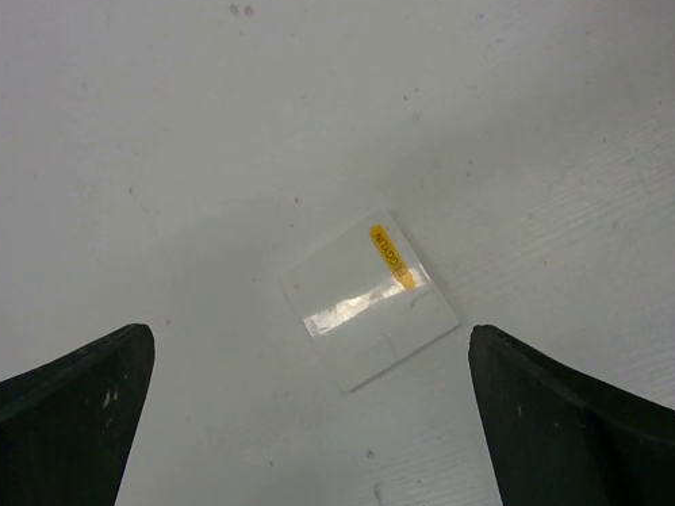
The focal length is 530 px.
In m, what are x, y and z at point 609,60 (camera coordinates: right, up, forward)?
(0.140, 0.099, 0.276)

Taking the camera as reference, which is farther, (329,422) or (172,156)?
(172,156)

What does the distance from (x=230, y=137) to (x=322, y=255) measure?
10.0cm

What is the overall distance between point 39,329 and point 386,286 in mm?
254

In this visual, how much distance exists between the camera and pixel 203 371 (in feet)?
1.07

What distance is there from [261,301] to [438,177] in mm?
126

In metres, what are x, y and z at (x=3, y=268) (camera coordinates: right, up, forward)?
(-0.250, -0.012, 0.387)

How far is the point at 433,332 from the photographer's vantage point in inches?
11.23

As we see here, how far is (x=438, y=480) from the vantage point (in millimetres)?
277

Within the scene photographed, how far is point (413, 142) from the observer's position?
11.93 inches

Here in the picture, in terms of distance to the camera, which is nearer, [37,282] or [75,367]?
[75,367]

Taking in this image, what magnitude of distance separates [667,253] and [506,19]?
15.0 centimetres

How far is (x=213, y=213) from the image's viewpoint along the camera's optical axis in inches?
13.28

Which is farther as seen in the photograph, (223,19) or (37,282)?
(37,282)

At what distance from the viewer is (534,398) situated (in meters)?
0.10

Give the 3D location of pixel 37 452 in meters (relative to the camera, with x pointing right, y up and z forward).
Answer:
(-0.053, -0.035, 0.090)

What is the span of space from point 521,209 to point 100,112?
29.1 cm

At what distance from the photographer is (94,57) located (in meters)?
0.38

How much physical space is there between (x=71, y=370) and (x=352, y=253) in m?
0.21

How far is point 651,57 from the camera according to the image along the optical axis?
0.888 feet

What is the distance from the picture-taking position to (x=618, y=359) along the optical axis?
25.8cm

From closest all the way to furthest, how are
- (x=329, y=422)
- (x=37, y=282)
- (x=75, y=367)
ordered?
(x=75, y=367), (x=329, y=422), (x=37, y=282)

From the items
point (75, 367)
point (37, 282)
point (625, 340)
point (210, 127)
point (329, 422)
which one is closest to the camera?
point (75, 367)
